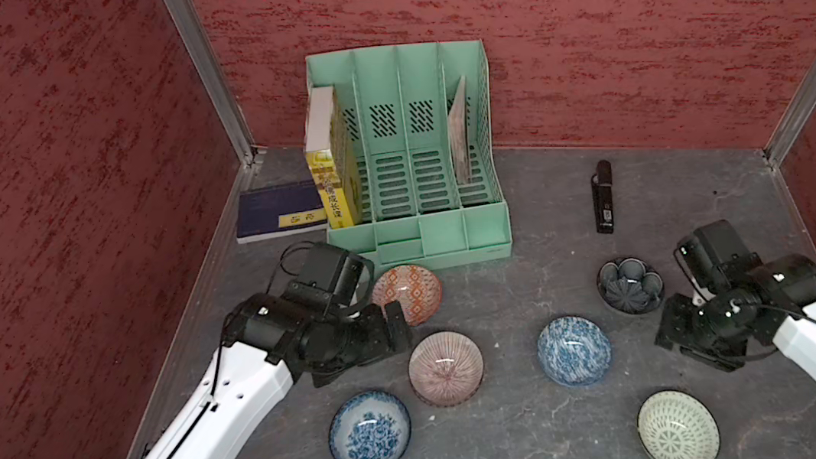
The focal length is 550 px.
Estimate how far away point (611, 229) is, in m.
1.089
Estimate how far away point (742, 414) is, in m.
0.875
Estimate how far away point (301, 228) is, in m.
1.075
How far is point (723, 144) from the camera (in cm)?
126.3
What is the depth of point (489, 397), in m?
0.888
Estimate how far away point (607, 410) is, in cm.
87.7
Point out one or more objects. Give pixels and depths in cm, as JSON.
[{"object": "pink brown striped bowl", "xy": [446, 366], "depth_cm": 88.9}, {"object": "yellow book", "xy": [321, 164], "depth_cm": 86.8}, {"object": "green plastic file organizer", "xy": [423, 147], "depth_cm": 121.3}, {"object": "dark blue book", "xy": [293, 208], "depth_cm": 109.8}, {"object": "thin book in organizer", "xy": [459, 140], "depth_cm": 107.1}, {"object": "blue swirl pattern bowl", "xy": [573, 351], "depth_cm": 92.4}]
